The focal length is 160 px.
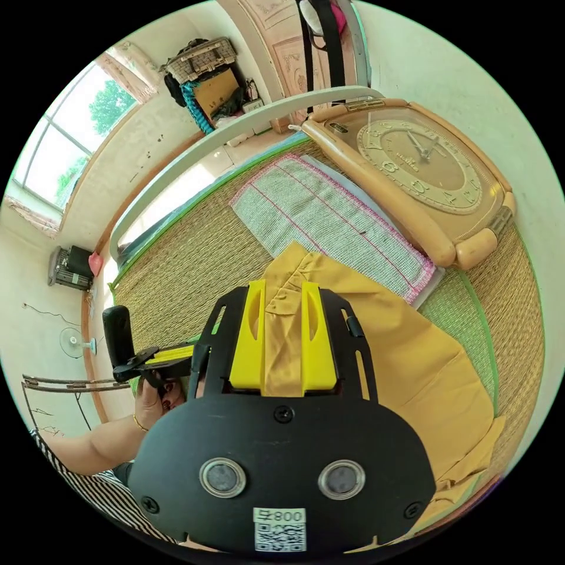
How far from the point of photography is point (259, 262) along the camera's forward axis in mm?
329

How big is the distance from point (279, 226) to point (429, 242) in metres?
0.27

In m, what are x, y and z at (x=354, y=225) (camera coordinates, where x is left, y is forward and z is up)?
(-0.130, 0.275, 0.112)

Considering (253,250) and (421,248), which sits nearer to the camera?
(421,248)

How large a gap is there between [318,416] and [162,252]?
561 millimetres

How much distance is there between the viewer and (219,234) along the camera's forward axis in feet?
1.21

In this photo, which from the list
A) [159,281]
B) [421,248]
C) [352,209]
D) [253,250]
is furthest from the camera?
[159,281]

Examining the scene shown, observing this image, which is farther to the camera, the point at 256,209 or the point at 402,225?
the point at 256,209

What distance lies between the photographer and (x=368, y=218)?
26.9 cm

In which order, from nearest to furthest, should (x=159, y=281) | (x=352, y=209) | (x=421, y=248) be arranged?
(x=421, y=248)
(x=352, y=209)
(x=159, y=281)

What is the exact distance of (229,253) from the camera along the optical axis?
0.35 m

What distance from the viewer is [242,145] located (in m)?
1.53

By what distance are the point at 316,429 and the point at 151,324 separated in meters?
0.53

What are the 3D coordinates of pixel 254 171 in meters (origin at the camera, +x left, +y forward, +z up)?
(0.079, 0.373, 0.306)

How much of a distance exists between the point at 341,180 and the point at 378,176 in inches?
3.89

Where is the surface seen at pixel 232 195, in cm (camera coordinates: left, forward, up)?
(13.5, 38.1, 23.7)

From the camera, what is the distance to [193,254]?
0.38 meters

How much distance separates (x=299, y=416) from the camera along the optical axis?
0.04 metres

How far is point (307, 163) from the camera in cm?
32.6

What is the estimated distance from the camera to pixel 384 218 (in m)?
0.26

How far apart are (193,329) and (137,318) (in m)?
0.26

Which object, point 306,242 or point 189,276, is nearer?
point 306,242

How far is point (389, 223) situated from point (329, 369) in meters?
0.29
